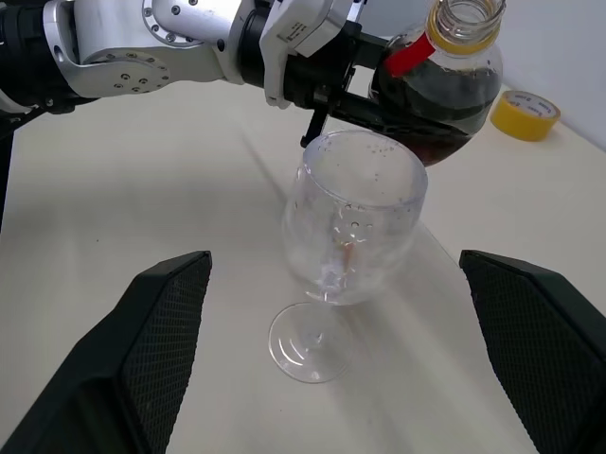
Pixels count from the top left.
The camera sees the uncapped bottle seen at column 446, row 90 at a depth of 19.7 cm.
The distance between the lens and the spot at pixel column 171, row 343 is 7.5 cm.
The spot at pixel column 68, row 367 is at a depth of 5.8 cm.
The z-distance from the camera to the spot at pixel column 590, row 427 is 6.5 cm.
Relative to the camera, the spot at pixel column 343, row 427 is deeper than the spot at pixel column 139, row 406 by 19.5 cm.
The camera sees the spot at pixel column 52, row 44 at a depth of 22.3 cm.
